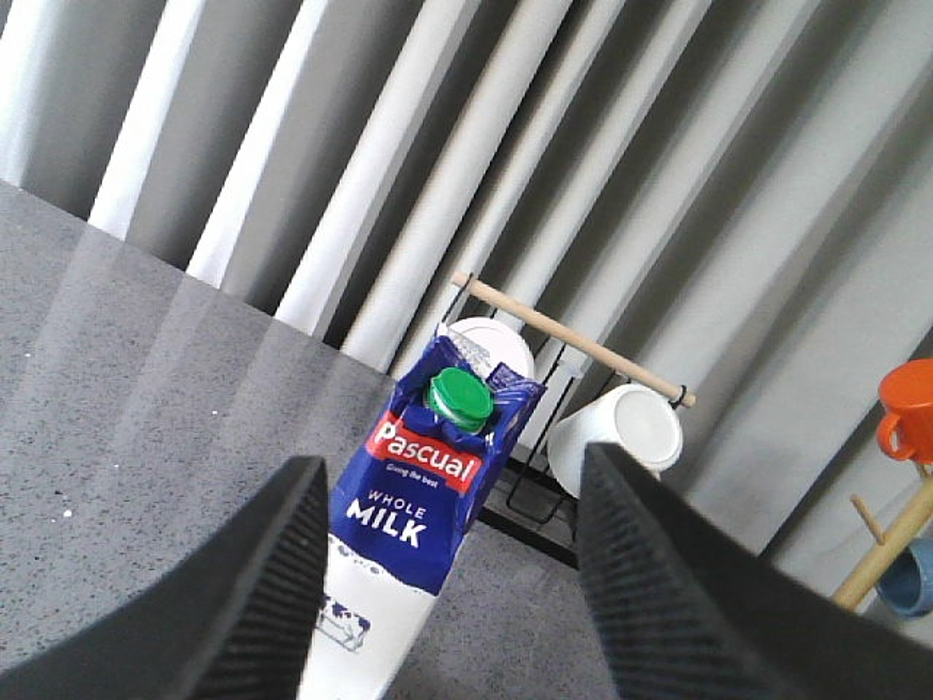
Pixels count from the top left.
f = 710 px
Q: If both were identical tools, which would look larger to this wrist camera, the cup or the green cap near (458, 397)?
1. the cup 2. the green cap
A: 2
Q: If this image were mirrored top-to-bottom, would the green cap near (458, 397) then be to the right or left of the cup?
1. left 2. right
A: 1
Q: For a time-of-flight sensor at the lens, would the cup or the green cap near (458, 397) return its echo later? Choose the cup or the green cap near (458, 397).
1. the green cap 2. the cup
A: 2
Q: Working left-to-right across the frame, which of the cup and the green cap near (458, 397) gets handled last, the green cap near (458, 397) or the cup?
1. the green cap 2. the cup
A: 2
